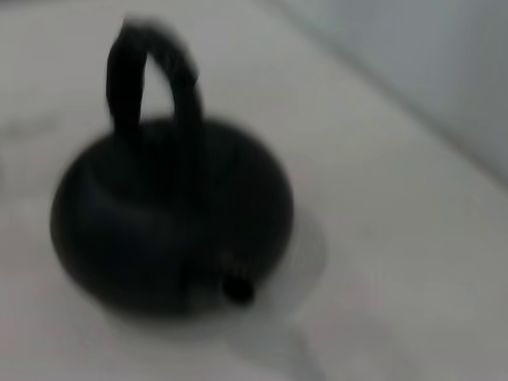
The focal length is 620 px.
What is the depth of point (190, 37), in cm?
65.2
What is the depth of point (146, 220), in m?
0.310
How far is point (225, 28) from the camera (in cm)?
67.2
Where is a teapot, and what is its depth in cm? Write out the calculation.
Position in the image: (173, 216)
Edges: (87, 148), (291, 227)
Size in pixels = sqrt((291 - 87)^2 + (227 - 148)^2) = 219 px
Real size ≈ 12.0 cm
Depth = focal length * real size / size in pixels = 620 * 12.0 / 219 = 34.0 cm
